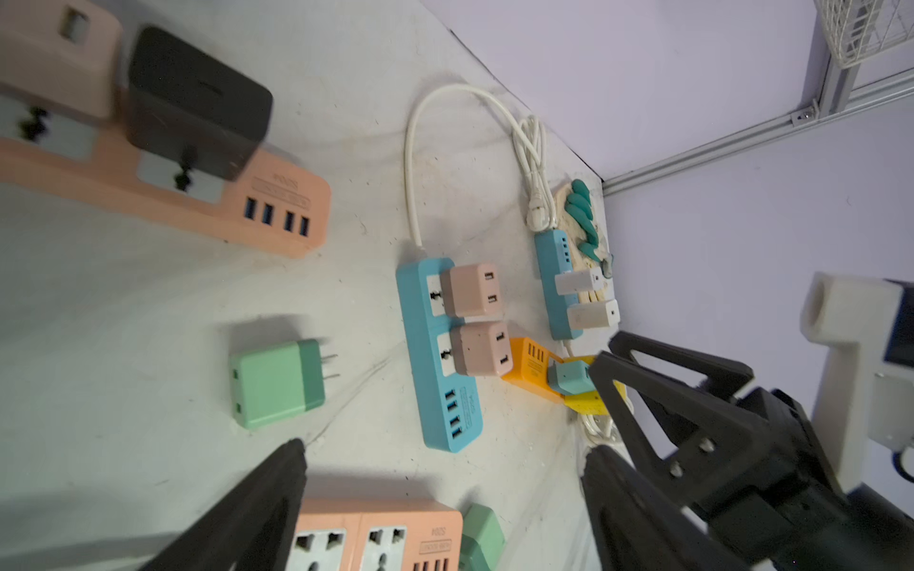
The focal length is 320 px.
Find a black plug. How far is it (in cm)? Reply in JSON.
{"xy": [197, 99], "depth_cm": 13.3}
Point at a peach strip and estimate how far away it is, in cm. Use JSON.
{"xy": [277, 212], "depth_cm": 19.6}
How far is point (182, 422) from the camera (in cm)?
17.3
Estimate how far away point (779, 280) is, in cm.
60.9
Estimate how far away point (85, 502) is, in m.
0.146
